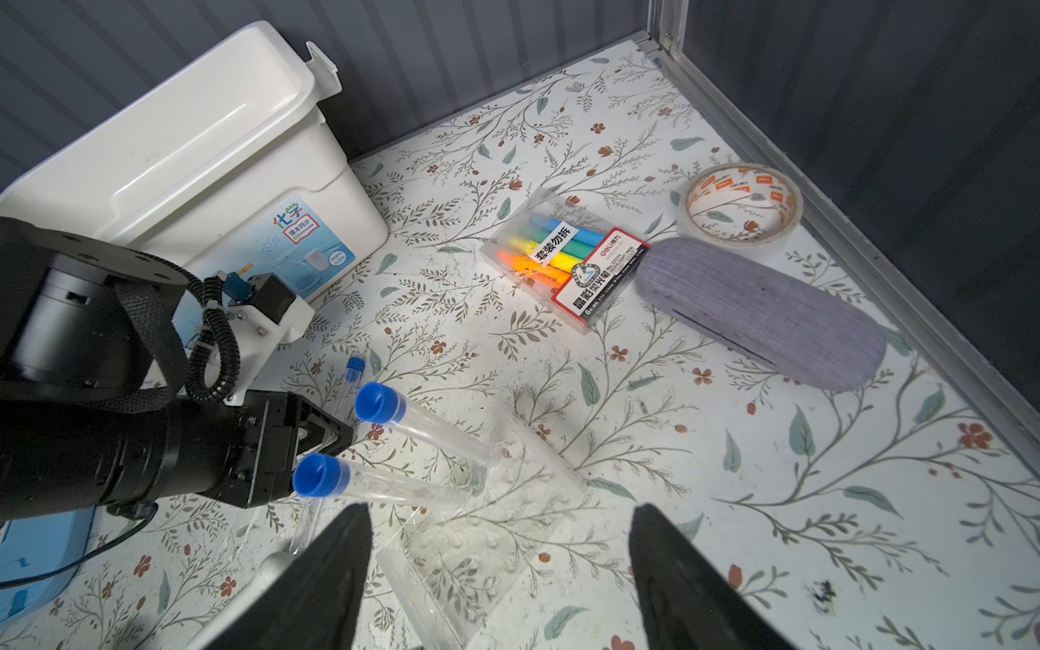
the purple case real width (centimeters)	6.0
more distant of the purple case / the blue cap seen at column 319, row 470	purple case
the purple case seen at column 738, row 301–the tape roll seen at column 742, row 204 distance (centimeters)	12.6
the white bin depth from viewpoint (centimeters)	27.8
